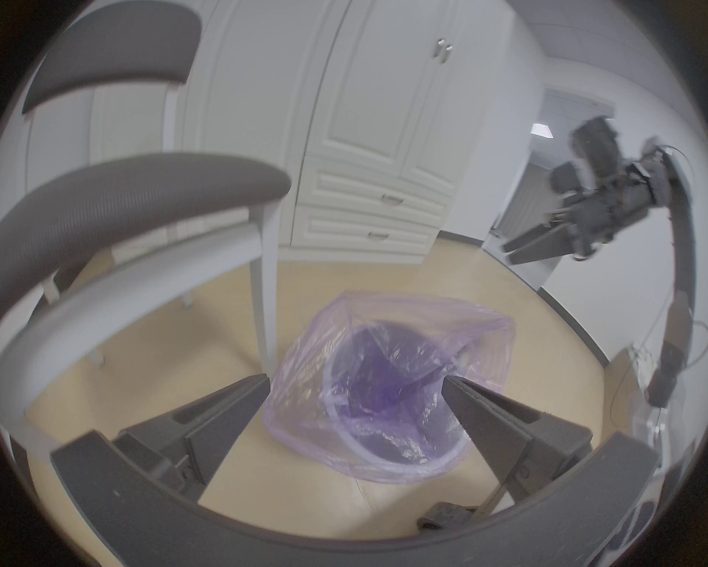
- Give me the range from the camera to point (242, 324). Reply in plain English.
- Seen from the camera, point (242, 324) lies at a depth of 50.3 centimeters.
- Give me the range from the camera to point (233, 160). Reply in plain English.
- Seen from the camera, point (233, 160) lies at a depth of 17.0 centimeters.
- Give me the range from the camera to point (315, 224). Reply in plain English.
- Seen from the camera, point (315, 224) lies at a depth of 74.6 centimeters.
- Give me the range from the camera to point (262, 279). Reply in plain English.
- Seen from the camera, point (262, 279) lies at a depth of 22.0 centimeters.
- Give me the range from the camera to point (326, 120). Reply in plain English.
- Seen from the camera, point (326, 120) lies at a depth of 50.5 centimeters.
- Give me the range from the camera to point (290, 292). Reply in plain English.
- Seen from the camera, point (290, 292) lies at a depth of 66.7 centimeters.
